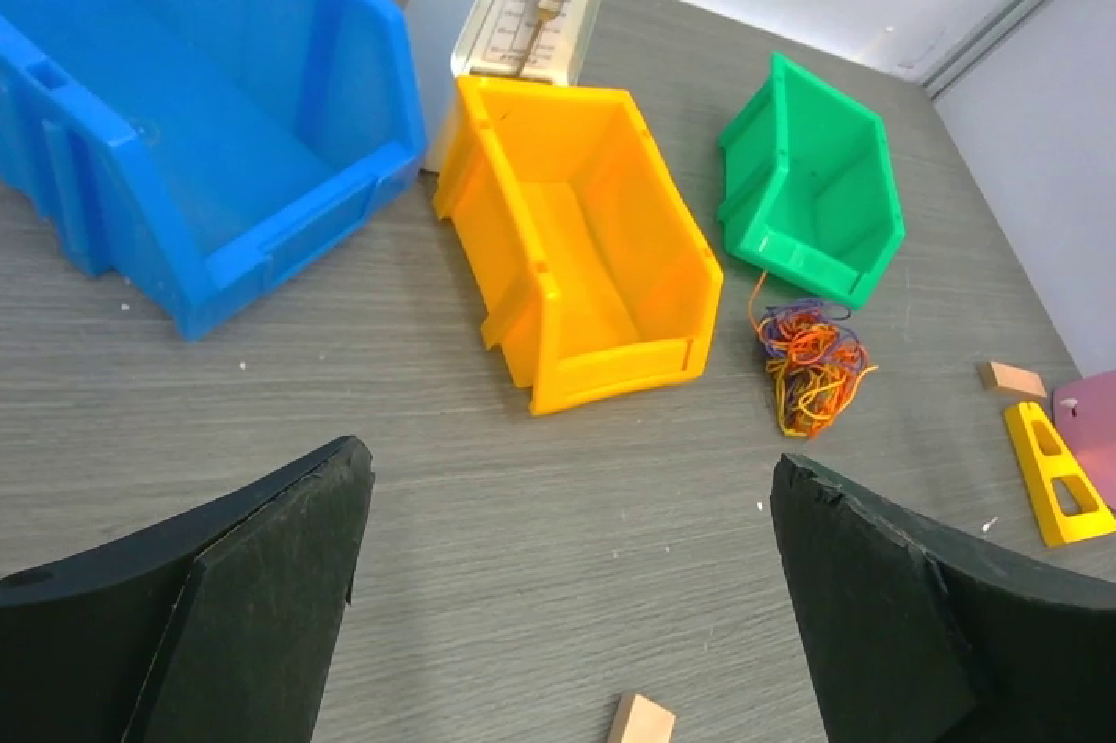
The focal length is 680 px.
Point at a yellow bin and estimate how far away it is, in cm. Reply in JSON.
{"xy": [585, 243], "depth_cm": 45.6}
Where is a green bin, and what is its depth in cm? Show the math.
Pixel: (811, 210)
Edges: (722, 133), (899, 244)
Size in pixels = √((899 - 722)² + (244 - 133)²) = 209 px
Actual size ≈ 17.2 cm
Distance = focal length · actual size / size in pixels = 680 · 17.2 / 209 = 56.0 cm
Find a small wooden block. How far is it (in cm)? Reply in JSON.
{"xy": [644, 721], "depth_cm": 31.8}
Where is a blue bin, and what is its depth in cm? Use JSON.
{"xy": [198, 126], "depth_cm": 35.9}
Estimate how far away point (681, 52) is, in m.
0.634
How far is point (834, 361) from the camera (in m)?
0.455
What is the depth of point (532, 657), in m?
0.321
